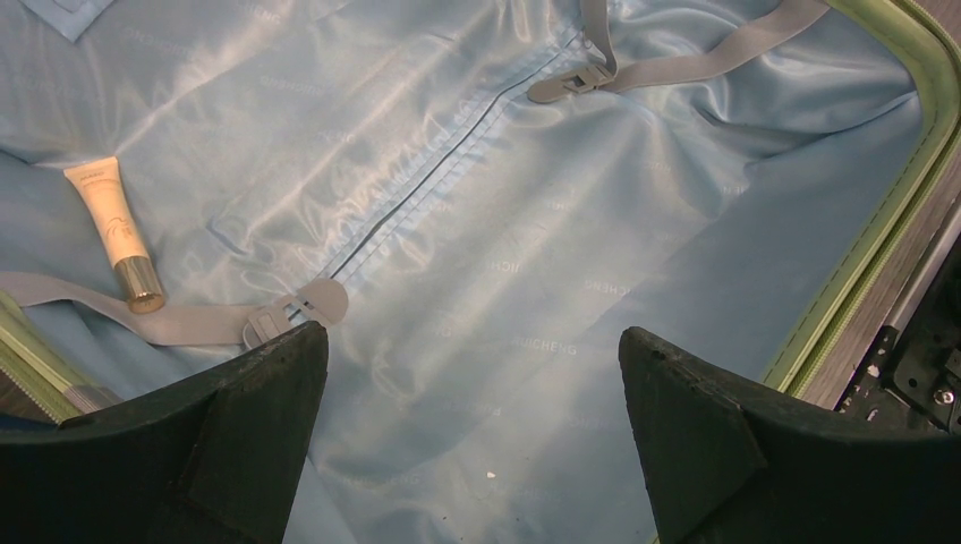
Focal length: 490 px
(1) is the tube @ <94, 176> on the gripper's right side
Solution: nope
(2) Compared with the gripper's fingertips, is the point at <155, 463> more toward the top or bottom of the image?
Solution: bottom
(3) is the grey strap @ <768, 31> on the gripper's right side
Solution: yep
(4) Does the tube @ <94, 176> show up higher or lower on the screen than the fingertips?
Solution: higher
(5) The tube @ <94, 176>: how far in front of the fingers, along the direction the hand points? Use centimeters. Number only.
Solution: 16.2
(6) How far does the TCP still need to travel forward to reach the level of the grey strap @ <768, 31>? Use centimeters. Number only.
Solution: 23.0
